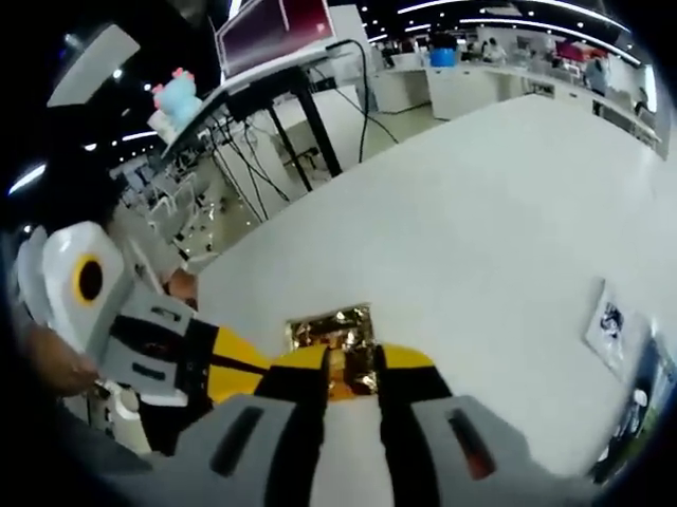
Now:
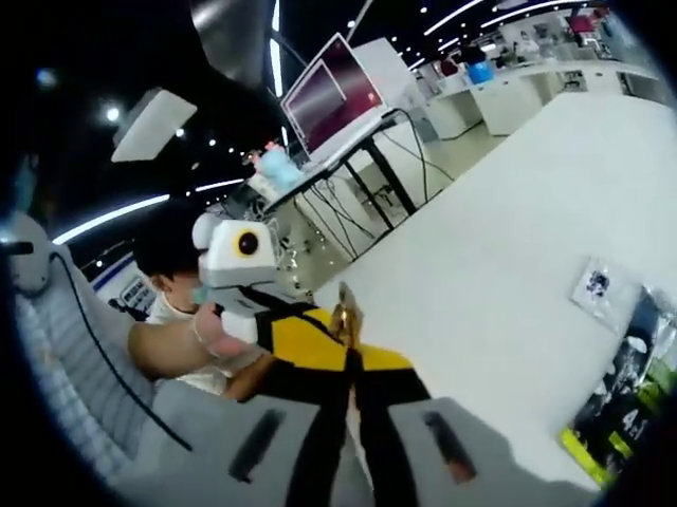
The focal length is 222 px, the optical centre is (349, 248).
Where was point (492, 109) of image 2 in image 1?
[443, 93]
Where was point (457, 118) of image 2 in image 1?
[403, 95]
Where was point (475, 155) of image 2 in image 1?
[413, 133]
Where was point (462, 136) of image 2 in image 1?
[403, 113]
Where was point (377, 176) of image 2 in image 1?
[306, 136]
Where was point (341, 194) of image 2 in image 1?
[262, 152]
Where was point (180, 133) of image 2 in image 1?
[117, 74]
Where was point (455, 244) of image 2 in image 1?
[403, 222]
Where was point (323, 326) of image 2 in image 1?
moved
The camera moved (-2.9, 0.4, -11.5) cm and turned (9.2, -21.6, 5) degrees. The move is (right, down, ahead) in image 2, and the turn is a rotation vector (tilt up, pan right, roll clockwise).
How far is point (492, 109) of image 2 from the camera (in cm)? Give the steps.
Same point in image 1: (443, 93)
Lens distortion: too large to triangulate
Estimated depth ≈ 189.0 cm
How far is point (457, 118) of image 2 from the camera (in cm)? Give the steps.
Same point in image 1: (403, 95)
Lens distortion: too large to triangulate
Estimated depth ≈ 281.0 cm
